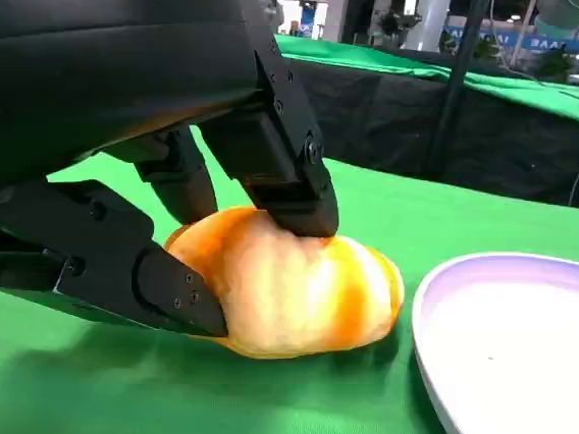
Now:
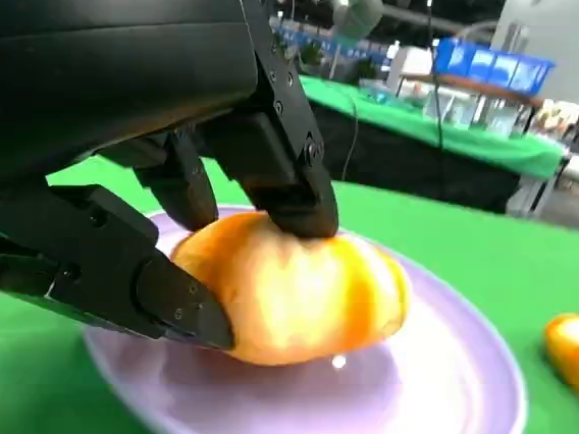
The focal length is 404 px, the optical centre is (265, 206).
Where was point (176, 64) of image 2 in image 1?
on the gripper
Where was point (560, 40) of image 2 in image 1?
out of view
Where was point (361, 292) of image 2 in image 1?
moved
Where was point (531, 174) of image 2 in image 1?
out of view
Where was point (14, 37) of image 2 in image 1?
on the gripper
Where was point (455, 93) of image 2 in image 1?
out of view
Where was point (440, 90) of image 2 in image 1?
out of view
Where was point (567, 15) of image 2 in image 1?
out of view
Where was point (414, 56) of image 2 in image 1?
out of view
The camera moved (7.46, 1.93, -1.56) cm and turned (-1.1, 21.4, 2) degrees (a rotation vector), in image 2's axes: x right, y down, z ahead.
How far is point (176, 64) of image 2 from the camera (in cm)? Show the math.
Match in image 1: it moves with the camera, so can't triangulate
Depth by eye ≈ 6.9 cm
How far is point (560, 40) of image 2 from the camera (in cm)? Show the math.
Match in image 1: out of view, so can't triangulate
Depth by eye ≈ 110.5 cm
